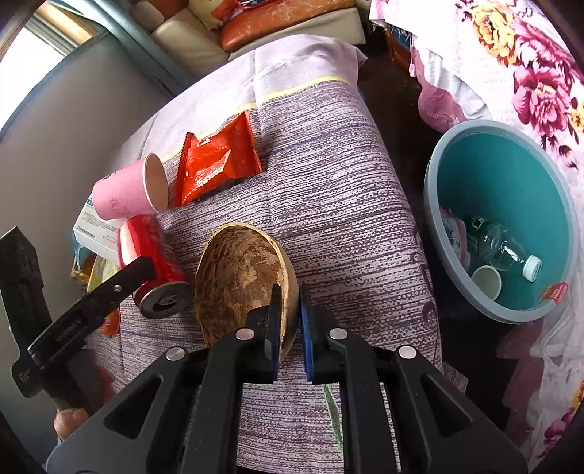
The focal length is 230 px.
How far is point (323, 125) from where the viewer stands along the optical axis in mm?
189

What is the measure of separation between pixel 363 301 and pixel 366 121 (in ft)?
0.51

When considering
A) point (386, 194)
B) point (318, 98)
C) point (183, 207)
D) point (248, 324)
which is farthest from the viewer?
point (183, 207)

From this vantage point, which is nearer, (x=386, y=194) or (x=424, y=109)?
(x=386, y=194)

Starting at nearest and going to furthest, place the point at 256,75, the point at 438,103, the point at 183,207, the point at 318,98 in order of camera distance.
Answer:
the point at 318,98 < the point at 183,207 < the point at 256,75 < the point at 438,103

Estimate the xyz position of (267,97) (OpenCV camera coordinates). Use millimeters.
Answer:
(-25, -163, 229)

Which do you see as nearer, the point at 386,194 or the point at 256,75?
the point at 386,194

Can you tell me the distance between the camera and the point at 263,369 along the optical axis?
66 millimetres

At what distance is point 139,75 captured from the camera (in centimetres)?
69.1

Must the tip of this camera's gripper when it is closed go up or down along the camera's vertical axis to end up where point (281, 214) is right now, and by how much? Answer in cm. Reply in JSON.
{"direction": "up", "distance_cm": 5.3}

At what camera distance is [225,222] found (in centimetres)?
20.1

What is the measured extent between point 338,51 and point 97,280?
0.55 m

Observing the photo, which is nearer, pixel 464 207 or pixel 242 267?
pixel 242 267

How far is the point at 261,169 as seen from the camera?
197mm

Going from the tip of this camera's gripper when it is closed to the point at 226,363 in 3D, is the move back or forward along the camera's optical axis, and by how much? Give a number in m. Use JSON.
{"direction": "back", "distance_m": 0.068}

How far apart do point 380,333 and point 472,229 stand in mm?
287

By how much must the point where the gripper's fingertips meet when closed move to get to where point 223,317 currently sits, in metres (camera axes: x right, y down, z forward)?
(-0.050, 0.026, 0.027)

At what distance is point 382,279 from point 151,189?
9.17 inches

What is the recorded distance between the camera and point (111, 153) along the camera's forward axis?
562 millimetres

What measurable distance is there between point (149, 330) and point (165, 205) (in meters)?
0.15

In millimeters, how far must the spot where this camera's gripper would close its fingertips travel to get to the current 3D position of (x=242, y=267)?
49

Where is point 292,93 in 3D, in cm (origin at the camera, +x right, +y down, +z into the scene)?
(0.5, -16.1, 21.9)

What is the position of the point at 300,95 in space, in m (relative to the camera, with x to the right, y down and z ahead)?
(0.013, -0.155, 0.214)

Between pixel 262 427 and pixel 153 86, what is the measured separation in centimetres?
129.5

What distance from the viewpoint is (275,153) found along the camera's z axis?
0.20 meters

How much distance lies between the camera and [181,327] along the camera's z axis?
0.614 feet

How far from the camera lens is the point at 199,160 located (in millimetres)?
198
